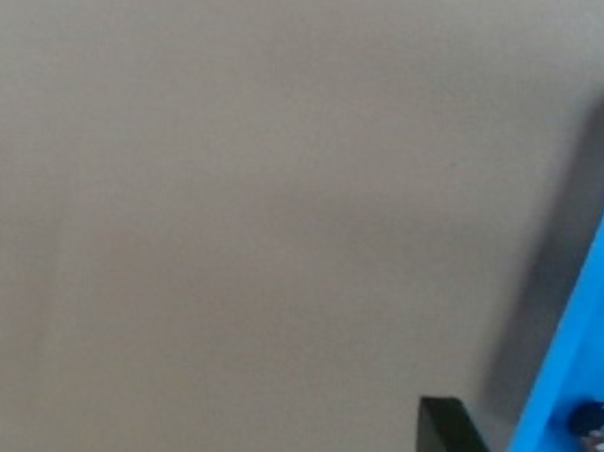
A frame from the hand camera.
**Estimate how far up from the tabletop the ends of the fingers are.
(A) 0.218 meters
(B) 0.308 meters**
B

